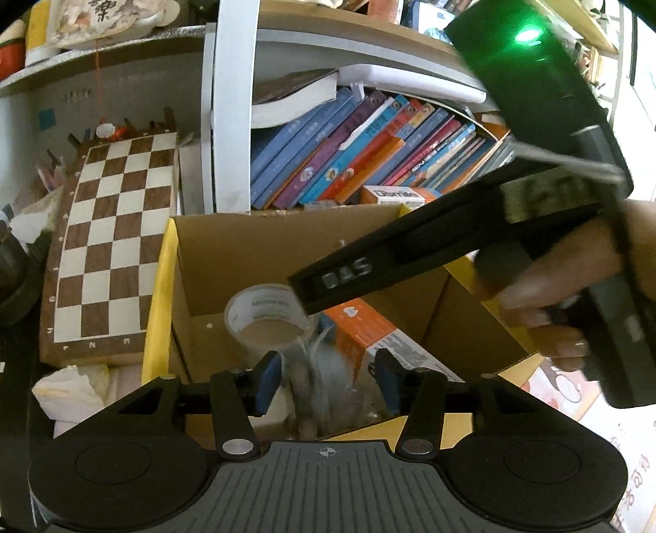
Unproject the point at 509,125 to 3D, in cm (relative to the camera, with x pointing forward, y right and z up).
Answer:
(7.0, 5.3, 4.6)

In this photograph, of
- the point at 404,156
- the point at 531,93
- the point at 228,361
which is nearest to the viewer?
the point at 531,93

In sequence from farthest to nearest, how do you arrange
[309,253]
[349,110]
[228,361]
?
[349,110], [309,253], [228,361]

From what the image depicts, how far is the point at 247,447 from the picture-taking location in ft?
0.20

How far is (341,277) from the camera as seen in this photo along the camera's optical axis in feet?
0.36

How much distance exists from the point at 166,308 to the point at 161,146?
0.25 meters

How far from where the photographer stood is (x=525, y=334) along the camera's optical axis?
0.615 ft

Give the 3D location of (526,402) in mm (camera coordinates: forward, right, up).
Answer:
(71, 57, -35)

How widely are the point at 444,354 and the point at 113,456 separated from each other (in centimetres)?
28.0

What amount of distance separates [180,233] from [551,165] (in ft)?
0.88

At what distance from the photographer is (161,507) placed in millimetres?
38

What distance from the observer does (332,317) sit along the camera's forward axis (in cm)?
25.5

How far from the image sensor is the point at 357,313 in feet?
0.86

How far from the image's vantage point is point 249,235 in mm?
274

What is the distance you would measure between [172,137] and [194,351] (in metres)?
0.26

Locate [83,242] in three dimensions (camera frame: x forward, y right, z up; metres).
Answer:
(0.232, -0.246, 0.041)

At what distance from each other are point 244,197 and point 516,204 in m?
0.30

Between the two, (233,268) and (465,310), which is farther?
(233,268)

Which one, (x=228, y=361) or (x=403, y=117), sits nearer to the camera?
(x=228, y=361)

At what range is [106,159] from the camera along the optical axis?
27.7 cm

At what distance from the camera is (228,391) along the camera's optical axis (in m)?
0.09

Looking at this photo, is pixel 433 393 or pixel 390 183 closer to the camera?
pixel 433 393

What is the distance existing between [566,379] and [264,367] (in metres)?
0.37
